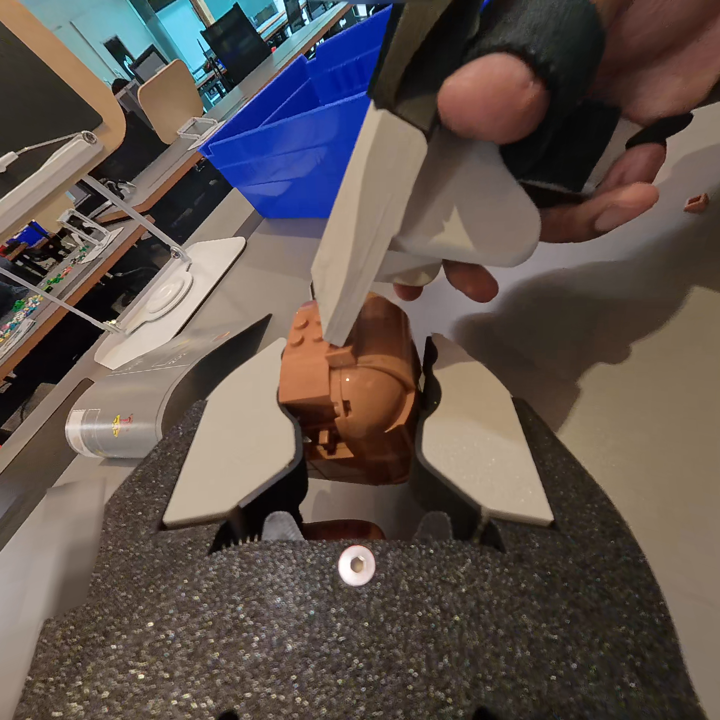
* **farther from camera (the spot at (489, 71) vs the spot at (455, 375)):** the spot at (455, 375)
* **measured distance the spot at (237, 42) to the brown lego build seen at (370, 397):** 3561 mm
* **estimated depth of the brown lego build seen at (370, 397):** 84 mm
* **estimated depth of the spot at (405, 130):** 68 mm
